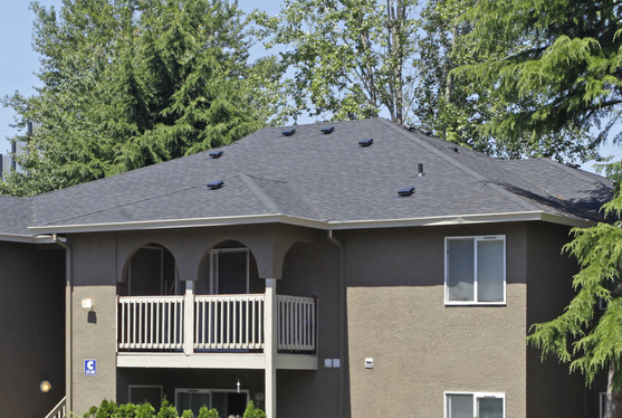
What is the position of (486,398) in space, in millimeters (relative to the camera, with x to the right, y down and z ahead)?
(3258, 3516, 22528)

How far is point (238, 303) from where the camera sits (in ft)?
79.3

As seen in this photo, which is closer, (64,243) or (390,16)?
(64,243)

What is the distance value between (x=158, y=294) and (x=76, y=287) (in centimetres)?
232

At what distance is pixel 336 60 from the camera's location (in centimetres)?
4274

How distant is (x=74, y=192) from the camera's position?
30.5m

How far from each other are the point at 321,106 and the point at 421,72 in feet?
13.2

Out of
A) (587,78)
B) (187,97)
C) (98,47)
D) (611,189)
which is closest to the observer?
(587,78)

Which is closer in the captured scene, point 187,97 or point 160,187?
point 160,187

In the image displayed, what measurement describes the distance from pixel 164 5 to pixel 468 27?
16.8m

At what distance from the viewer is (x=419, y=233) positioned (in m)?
23.6

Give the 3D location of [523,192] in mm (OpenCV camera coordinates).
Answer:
(4112, -311, 23684)

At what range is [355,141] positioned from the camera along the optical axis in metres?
29.0

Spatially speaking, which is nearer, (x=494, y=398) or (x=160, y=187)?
(x=494, y=398)

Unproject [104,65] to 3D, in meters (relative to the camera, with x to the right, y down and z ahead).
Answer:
(-9.02, -6.25, 53.65)

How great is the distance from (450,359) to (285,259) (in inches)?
165

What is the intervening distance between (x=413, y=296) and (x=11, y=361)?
9.85m

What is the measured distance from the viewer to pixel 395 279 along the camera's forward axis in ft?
77.9

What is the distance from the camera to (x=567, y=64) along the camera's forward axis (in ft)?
70.1

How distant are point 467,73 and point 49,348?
1209cm

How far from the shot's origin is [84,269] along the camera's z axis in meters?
25.9

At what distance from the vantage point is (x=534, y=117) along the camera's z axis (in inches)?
875

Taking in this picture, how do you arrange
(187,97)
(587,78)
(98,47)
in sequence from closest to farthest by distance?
(587,78) → (187,97) → (98,47)
